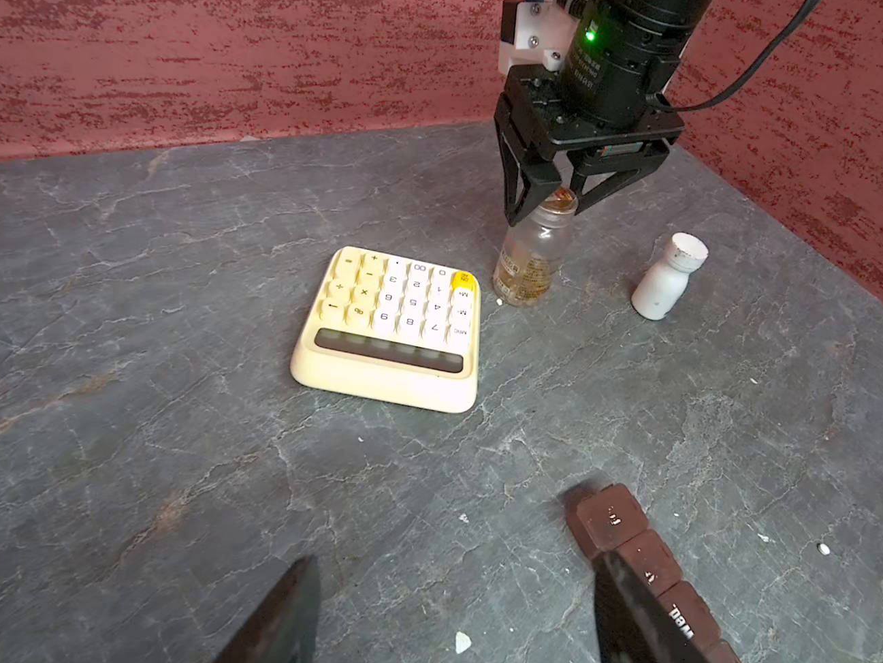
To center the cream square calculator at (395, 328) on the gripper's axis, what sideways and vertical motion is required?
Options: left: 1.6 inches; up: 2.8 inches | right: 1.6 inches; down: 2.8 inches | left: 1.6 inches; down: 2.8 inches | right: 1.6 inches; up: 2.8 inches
left: 1.6 inches; down: 2.8 inches
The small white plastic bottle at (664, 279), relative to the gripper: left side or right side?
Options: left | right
right
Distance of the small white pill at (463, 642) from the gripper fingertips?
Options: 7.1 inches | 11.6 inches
7.1 inches
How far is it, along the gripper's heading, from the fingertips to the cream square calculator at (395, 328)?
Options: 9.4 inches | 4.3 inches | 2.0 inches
9.4 inches
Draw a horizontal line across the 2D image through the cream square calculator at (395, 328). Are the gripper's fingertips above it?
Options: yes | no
no
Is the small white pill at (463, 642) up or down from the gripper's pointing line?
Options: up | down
down
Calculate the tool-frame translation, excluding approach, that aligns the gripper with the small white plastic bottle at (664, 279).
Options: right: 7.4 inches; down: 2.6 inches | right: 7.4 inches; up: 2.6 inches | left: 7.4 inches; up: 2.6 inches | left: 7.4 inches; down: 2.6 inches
right: 7.4 inches; down: 2.6 inches
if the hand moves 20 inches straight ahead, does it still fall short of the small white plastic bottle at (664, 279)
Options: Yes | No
No
